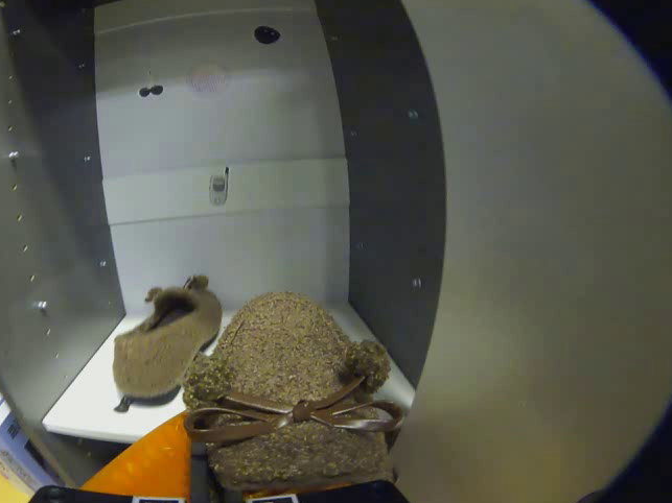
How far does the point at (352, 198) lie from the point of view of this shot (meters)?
0.463
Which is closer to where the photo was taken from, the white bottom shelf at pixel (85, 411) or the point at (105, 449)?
white bottom shelf at pixel (85, 411)
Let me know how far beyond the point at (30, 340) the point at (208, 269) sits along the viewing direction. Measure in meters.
0.265
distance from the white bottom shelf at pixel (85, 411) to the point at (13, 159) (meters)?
0.273
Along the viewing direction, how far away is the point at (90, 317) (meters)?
0.318
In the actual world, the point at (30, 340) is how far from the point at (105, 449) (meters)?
0.213
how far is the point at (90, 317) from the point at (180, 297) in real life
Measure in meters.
0.118
